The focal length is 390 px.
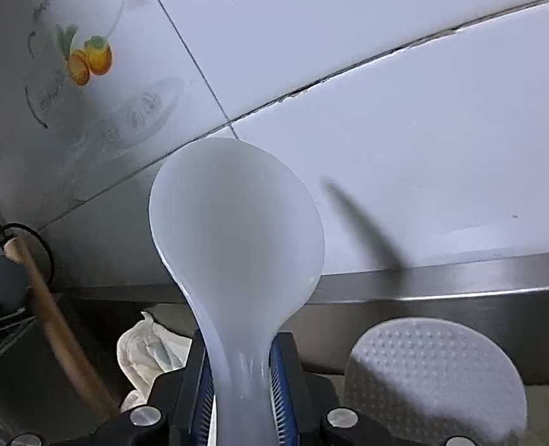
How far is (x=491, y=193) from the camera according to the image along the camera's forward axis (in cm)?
16.1

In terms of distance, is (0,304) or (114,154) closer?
(0,304)

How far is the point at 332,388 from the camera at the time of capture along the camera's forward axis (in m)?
0.094

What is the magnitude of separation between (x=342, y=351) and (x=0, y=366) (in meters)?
0.319

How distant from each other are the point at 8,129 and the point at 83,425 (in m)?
0.367

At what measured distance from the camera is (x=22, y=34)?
277 millimetres

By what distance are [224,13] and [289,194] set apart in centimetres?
10.4

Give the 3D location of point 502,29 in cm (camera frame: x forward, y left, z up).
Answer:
(12.0, -9.1, 7.6)

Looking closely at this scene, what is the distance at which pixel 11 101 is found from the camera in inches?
13.99

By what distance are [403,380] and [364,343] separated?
0.018m

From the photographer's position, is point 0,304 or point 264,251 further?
point 264,251

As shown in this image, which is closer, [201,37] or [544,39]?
[544,39]

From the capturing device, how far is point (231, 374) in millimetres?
112

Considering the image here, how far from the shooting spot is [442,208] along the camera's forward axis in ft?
0.588

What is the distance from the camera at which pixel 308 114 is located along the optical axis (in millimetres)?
192

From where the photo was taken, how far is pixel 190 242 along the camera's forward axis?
141 mm

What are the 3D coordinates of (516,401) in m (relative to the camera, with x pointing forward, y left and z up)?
(0.088, -0.071, -0.050)

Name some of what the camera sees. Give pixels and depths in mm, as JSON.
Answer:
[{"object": "white dotted rice paddle", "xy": [437, 377], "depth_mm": 104}, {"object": "translucent white spoon", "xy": [236, 224], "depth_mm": 149}]
